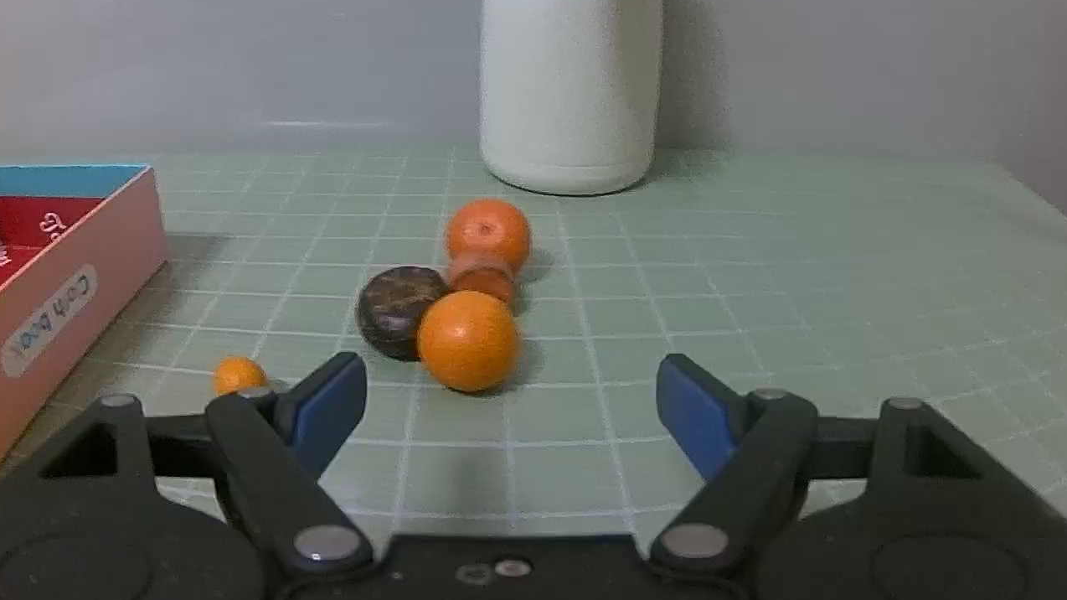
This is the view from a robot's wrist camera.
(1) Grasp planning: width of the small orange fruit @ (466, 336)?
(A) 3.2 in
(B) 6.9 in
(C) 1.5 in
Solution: C
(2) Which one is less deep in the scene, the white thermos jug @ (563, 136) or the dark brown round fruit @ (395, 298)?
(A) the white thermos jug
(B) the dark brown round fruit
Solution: B
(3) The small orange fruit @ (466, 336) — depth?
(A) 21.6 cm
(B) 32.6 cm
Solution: A
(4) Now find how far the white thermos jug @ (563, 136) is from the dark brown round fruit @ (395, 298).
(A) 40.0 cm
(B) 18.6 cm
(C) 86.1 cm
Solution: B
